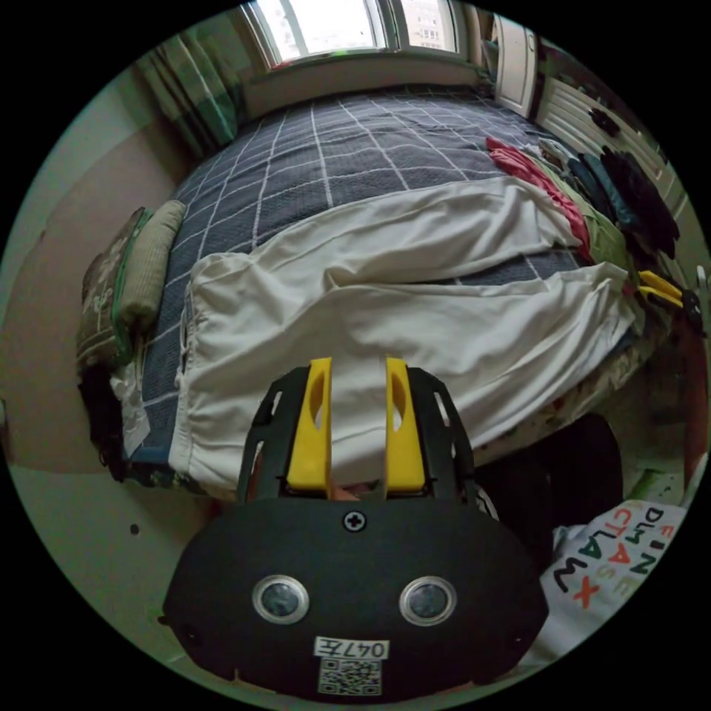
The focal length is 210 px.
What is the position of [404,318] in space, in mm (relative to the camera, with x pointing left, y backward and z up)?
(-68, -297, 62)

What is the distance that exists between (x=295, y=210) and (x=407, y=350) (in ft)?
1.310

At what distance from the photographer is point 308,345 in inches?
11.41

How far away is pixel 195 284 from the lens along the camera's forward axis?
0.314 meters

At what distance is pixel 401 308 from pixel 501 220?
35.2 centimetres

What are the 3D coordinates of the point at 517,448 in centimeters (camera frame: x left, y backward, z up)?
(-26.2, -26.4, -14.4)

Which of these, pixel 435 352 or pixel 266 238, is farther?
pixel 266 238

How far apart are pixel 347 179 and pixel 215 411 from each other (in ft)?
1.906

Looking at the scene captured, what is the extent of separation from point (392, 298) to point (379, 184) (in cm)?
33.5

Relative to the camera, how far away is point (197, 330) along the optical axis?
0.314 meters

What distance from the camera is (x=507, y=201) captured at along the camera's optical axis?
349 mm

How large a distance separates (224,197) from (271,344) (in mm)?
654

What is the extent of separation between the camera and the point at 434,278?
1.022ft

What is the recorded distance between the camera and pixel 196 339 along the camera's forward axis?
308mm

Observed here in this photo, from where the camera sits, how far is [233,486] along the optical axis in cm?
25.2

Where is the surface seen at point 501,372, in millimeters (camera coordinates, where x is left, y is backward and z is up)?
(-210, -263, -17)

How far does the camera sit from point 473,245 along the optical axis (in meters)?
0.325

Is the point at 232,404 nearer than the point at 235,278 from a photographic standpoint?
Yes

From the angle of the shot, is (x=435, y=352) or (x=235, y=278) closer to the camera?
(x=435, y=352)

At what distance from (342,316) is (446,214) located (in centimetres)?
32.4

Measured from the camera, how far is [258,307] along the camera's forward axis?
32.6 centimetres
